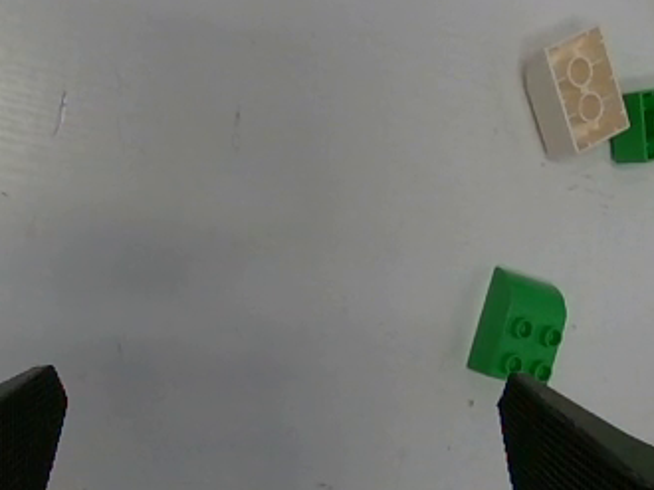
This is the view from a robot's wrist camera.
The peach brick at (573, 94) is, relative to the gripper in this image, on the right.
Direction to move the gripper sideways, away from the green brick at (520, 322): left.
Vertical direction in the photo, the peach brick at (573, 94) to the green brick at (520, 322): down.
